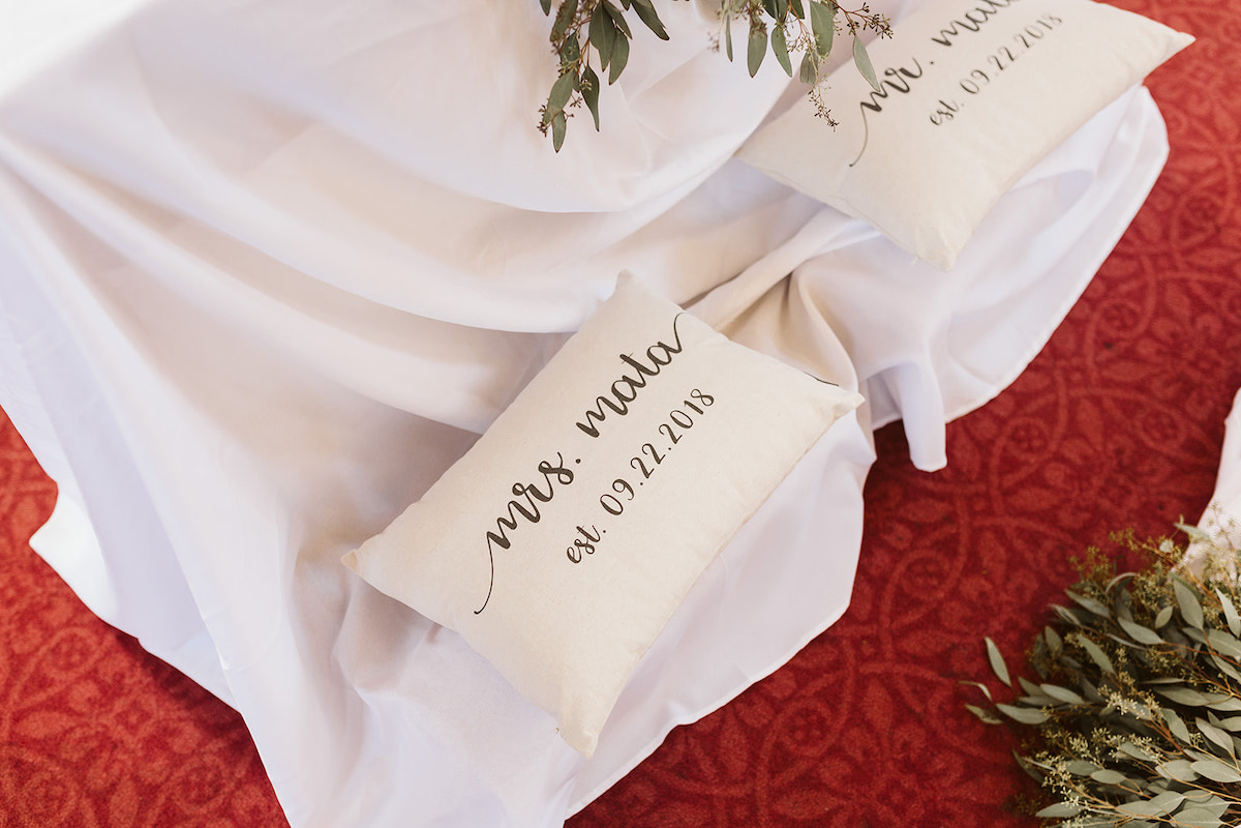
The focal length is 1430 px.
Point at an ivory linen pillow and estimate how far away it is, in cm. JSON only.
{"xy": [601, 499], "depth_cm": 156.8}
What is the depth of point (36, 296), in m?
1.352
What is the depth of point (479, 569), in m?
1.540
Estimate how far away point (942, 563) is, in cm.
198.4
